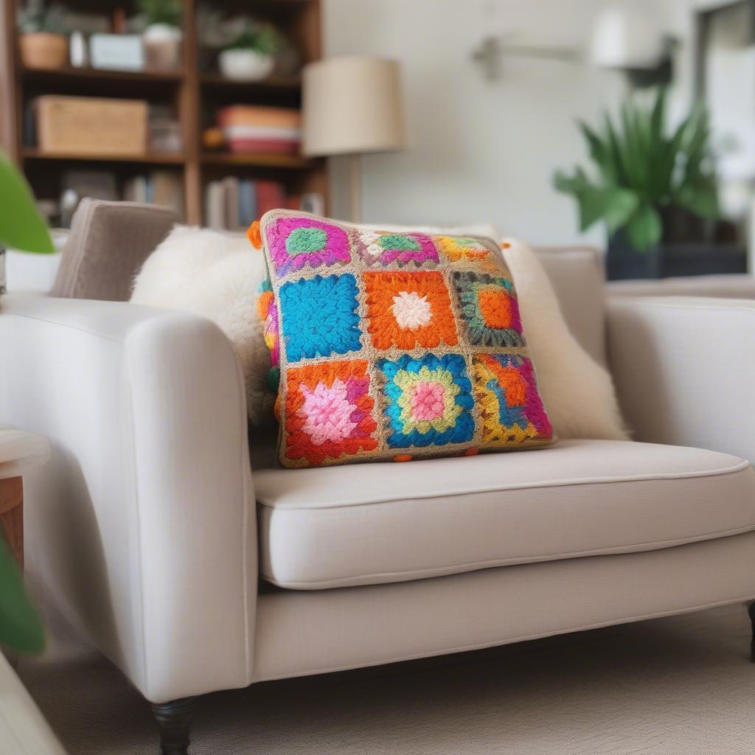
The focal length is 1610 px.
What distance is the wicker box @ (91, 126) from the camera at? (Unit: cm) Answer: 499.8
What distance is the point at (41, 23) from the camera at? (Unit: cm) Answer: 496.0
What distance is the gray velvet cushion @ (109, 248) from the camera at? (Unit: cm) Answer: 306.7
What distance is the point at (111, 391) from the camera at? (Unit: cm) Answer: 248.8
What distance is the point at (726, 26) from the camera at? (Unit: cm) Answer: 642.7
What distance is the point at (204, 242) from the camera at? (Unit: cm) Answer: 302.7
